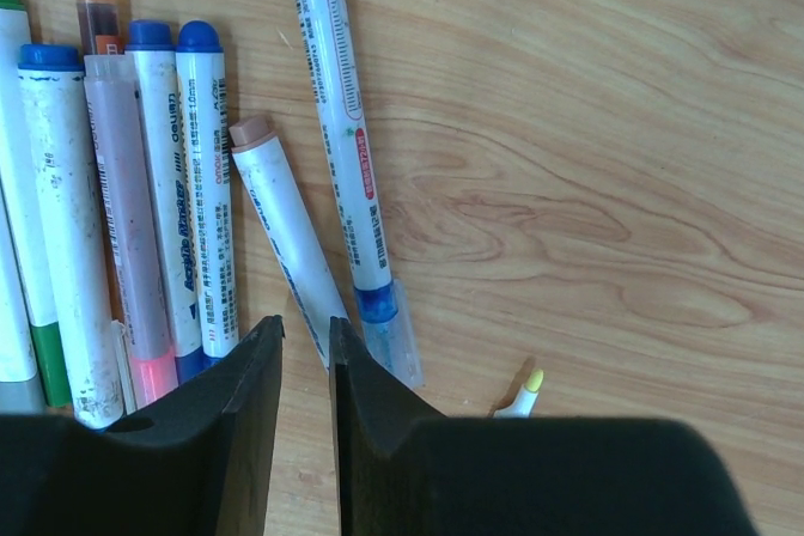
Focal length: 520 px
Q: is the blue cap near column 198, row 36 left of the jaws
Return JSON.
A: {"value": true}
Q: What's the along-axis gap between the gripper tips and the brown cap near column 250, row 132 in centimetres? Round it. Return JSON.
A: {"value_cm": 3}
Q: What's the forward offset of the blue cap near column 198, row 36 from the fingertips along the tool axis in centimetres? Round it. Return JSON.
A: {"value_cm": 4}
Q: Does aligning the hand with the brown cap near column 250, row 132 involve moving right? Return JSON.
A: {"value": false}
